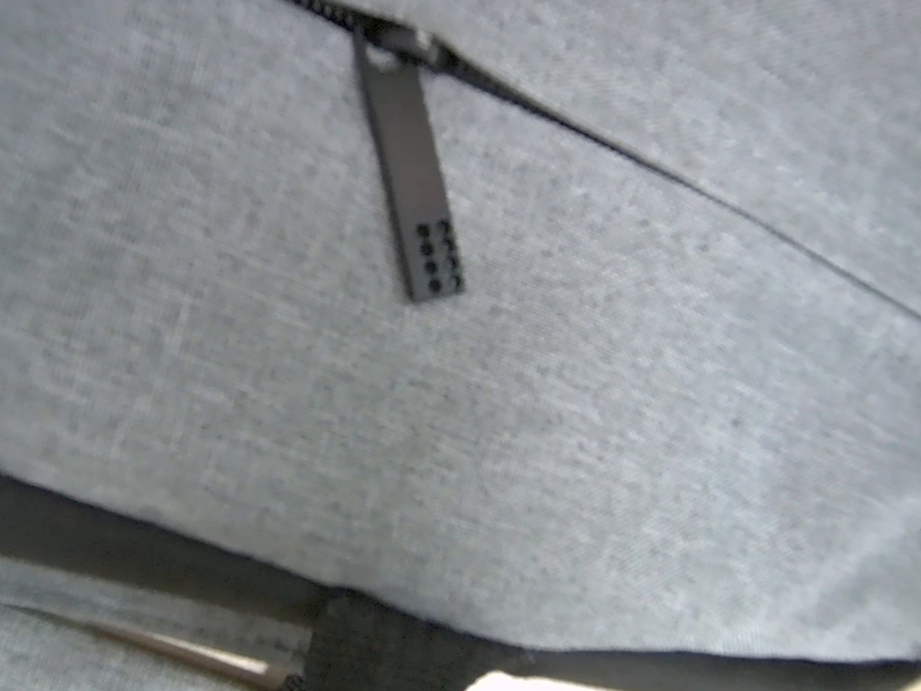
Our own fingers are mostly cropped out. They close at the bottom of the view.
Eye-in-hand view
The black webbing strap at (381, 673) appears at a camera distance of 8cm.
